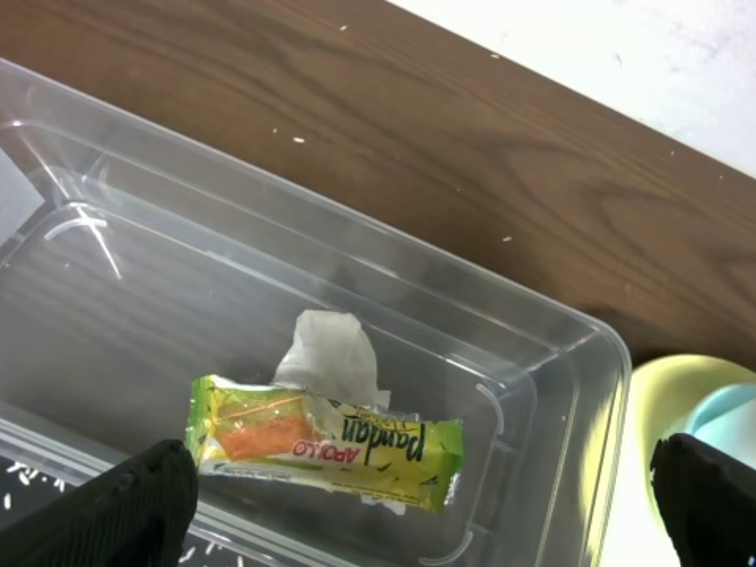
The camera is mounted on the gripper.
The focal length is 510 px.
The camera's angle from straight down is 26 deg.
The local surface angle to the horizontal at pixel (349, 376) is 10 deg.
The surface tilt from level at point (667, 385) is 9 deg.
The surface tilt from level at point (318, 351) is 20 deg.
